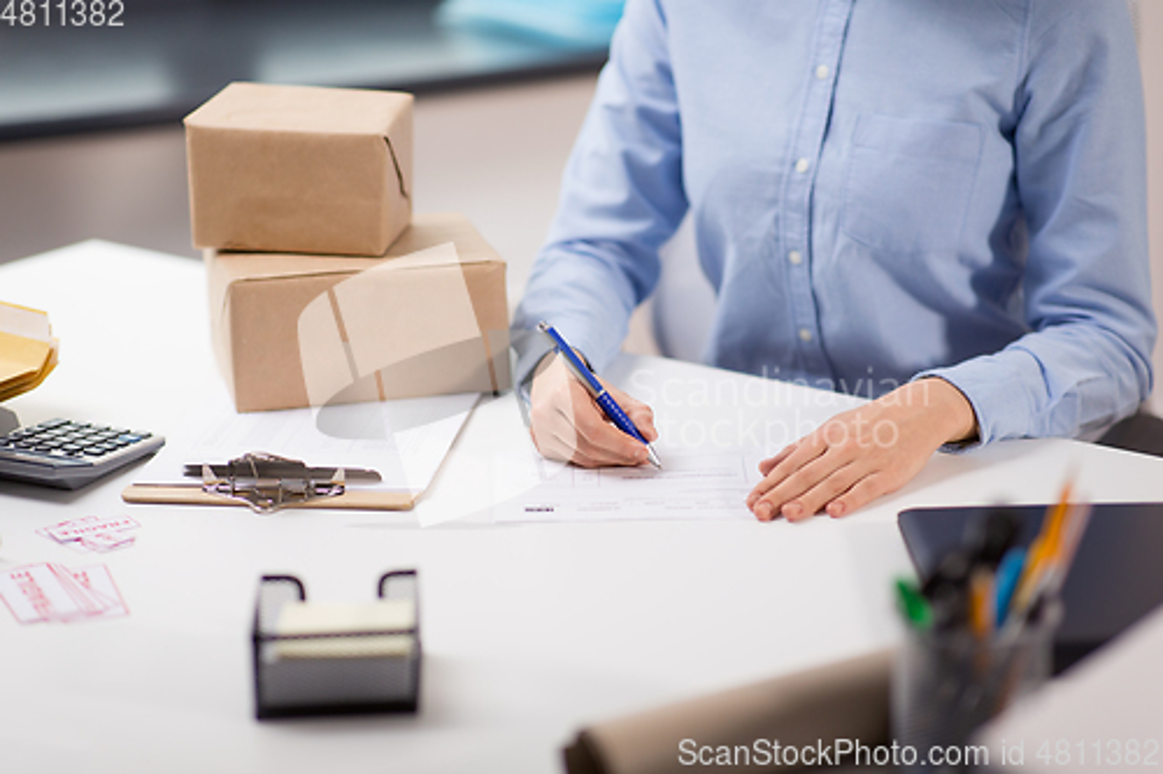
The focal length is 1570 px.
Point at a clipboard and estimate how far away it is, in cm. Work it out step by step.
Location: (308, 454)
Opposite edges: (140, 473), (457, 435)
Size in pixels = sqrt((457 - 140)^2 + (473 - 435)^2) = 319 px
Actual size: about 23.8 cm
Distance = focal length * actual size / size in pixels = 1570 * 23.8 / 319 = 117.1 cm
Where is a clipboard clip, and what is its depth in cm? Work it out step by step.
Location: (270, 482)
Opposite edges: (203, 479), (345, 484)
Size in pixels = sqrt((345 - 203)^2 + (484 - 479)^2) = 142 px
Actual size: about 9.9 cm
Distance = focal length * actual size / size in pixels = 1570 * 9.9 / 142 = 109.5 cm
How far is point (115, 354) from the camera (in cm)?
136.3
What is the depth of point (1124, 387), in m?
1.26
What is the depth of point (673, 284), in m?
1.59
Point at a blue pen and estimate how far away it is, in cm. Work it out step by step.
Location: (596, 391)
Opposite edges: (540, 324), (661, 468)
Size in pixels = sqrt((661 - 540)^2 + (468 - 324)^2) = 188 px
Actual size: about 13.8 cm
Distance = focal length * actual size / size in pixels = 1570 * 13.8 / 188 = 115.2 cm
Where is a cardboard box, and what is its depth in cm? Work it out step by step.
Location: (364, 321)
Opposite edges: (215, 335), (508, 307)
Size in pixels = sqrt((508 - 215)^2 + (335 - 307)^2) = 294 px
Actual size: about 23.2 cm
Distance = focal length * actual size / size in pixels = 1570 * 23.2 / 294 = 123.9 cm
